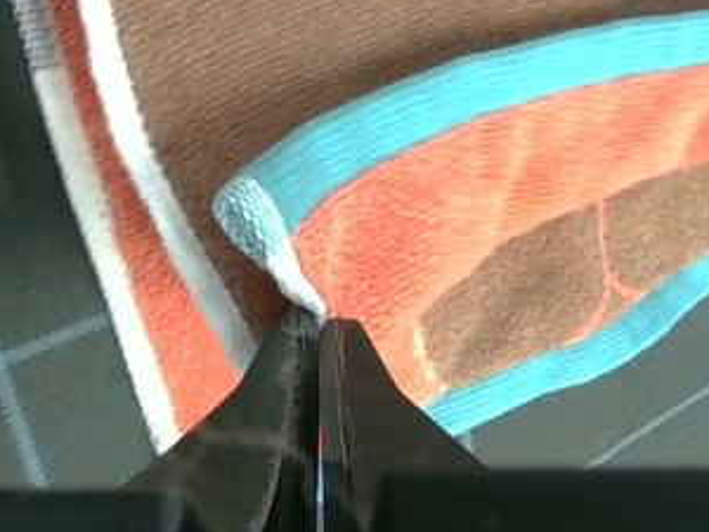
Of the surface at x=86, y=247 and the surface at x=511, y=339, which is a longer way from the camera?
The surface at x=511, y=339
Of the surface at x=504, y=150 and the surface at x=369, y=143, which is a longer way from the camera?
The surface at x=504, y=150
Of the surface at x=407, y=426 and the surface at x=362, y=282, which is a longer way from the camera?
The surface at x=362, y=282
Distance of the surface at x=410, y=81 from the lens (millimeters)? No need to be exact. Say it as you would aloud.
One hundred seventy-four millimetres
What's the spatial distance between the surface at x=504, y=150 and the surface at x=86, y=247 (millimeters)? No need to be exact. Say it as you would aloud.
Eighty-nine millimetres
